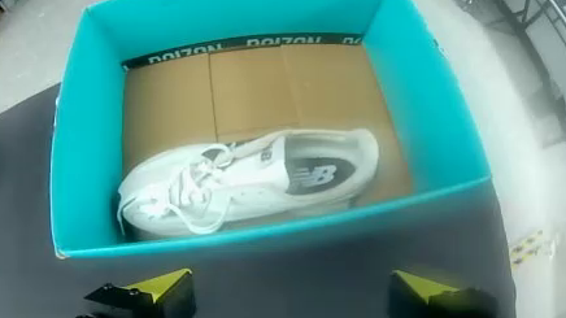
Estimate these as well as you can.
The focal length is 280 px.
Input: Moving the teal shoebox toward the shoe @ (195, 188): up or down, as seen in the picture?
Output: down
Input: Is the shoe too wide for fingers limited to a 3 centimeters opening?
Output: yes
